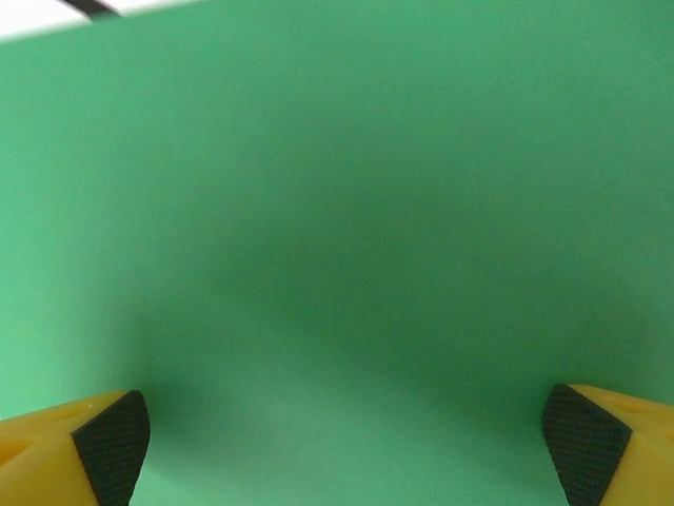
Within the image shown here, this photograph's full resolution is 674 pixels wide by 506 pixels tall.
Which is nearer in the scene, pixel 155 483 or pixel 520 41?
pixel 520 41

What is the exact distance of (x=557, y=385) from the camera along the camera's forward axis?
0.090m

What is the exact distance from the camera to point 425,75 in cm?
8.4

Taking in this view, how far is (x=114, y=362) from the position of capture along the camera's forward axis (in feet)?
0.324

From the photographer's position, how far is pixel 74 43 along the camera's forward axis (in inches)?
3.41

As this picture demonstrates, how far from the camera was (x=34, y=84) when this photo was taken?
89 mm

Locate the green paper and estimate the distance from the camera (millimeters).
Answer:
(337, 212), 89 millimeters

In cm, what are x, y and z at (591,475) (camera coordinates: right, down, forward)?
(4.8, 4.1, 7.8)

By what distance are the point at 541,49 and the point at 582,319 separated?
0.057 m

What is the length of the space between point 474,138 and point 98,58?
0.080 m

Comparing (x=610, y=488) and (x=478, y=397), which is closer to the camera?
(x=610, y=488)

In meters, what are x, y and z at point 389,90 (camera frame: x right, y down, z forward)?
(0.011, -0.034, 0.084)

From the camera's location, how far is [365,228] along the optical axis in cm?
9.0

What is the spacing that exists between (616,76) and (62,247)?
124 mm

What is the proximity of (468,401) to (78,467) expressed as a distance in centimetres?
7.9

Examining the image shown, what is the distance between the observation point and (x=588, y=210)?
86mm

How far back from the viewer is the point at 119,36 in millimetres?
86
